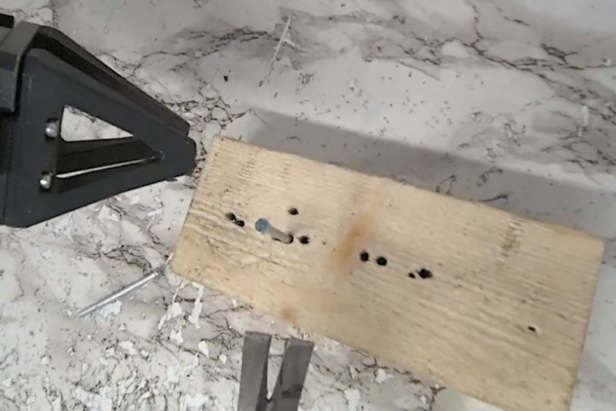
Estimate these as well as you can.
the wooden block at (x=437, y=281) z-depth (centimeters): 25
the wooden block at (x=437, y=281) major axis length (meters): 0.20
